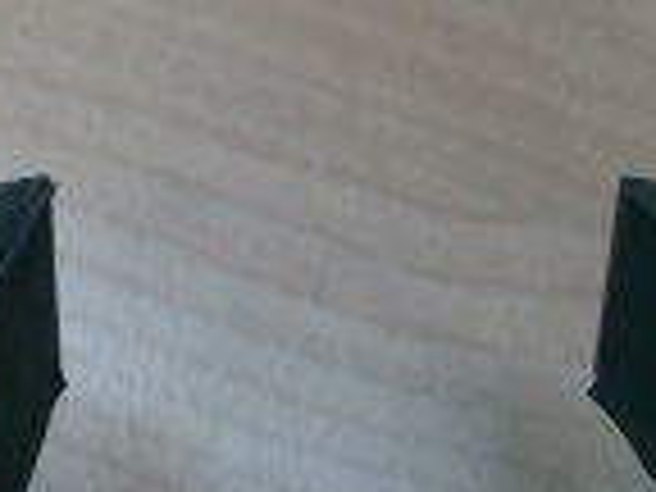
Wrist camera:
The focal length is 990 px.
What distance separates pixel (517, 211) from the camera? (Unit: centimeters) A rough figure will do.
approx. 14 cm
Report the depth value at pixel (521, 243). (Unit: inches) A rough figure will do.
approx. 5 in
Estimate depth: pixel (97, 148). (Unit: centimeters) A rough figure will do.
approx. 14 cm
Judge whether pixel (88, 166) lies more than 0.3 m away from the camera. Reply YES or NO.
NO
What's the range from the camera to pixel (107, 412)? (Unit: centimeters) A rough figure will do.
approx. 13 cm
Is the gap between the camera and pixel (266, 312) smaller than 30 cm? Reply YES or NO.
YES
